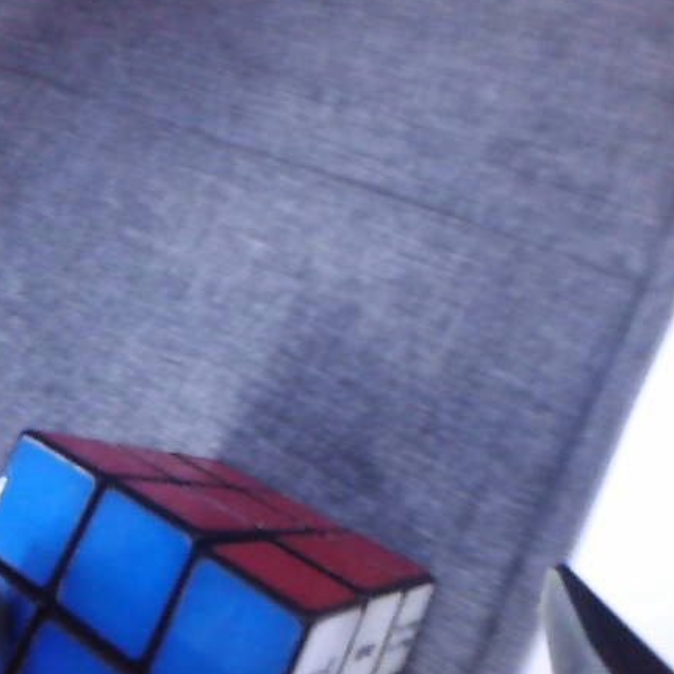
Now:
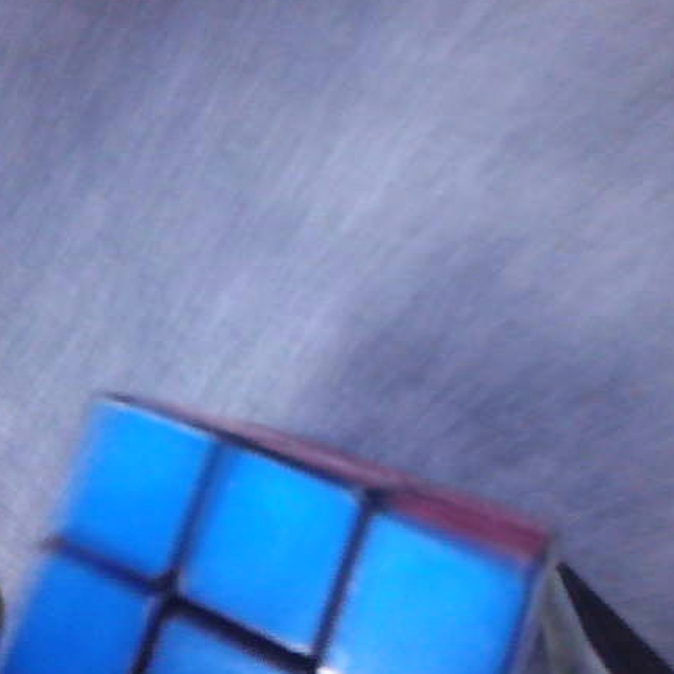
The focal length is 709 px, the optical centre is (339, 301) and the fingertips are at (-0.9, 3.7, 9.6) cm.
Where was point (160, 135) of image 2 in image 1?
[80, 190]
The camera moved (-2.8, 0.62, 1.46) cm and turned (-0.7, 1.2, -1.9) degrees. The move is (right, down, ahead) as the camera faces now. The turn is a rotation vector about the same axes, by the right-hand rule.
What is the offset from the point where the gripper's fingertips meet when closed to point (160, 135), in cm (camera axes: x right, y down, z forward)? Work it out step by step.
Same point in image 1: (80, 190)
Lens distortion: small
Without the rotation = (80, 190) rotated by (0.7, -1.2, 1.9) degrees = (67, 171)
Parallax in x = 67 − 160 = -93 px
Pixels from centre = 67 − 339 = -272 px
Depth = (focal length × move right − pixels from centre × move ahead) / parallax = (709 × (-2.8) − (-272) × 1.46) / (-93) = (-1985.2 − (-397.12)) / (-93) = -1588.08 / (-93) = 17.1 cm
Right of the camera = (x − centre x) × depth / focal length = (160 − 339) × 17.1 / 709 = -4.3 cm
Down from the camera = (y − centre y) × depth / focal length = (135 − 301) × 17.1 / 709 = -4.0 cm
From the fingertips = (right, down, depth) − fingertips = (-4.3, -4.0, 17.1) − (-0.9, 3.7, 9.6) = (-3.4, -7.7, 7.5) cm
If I closed now, would that point be between the fingertips? no
